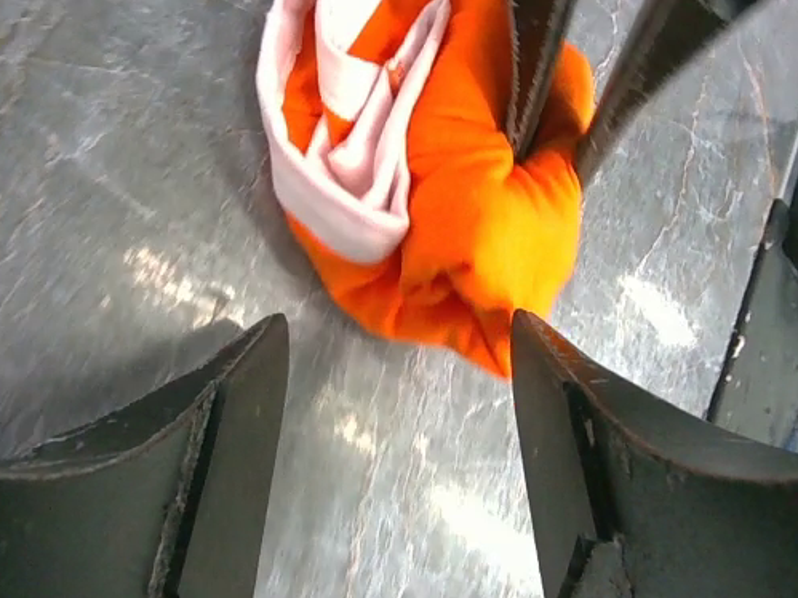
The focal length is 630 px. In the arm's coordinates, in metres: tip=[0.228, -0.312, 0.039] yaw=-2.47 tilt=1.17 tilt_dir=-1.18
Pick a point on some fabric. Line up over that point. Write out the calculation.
Fabric: pixel (432, 234)
Going straight down, the gripper lands at: (340, 338)
Offset right in the picture ≈ 0.003 m
Offset up in the picture ≈ 0.022 m
Picture right, in the arm's axes = (cos(yaw), sin(yaw)) = (cos(-2.47), sin(-2.47)) = (-0.783, -0.622)
Picture up, in the arm's axes = (-sin(yaw), cos(yaw)) = (0.622, -0.783)
Move = offset right × picture right + offset up × picture up = 0.003 × (-0.783, -0.622) + 0.022 × (0.622, -0.783) = (0.011, -0.019) m
Target = tip + move = (0.228, -0.312) + (0.011, -0.019) = (0.239, -0.331) m
Length of the move = √(0.011² + (-0.019)²) = 0.022 m
Already lined up (within 0.02 m)? 0.022 ≥ 0.02, so no
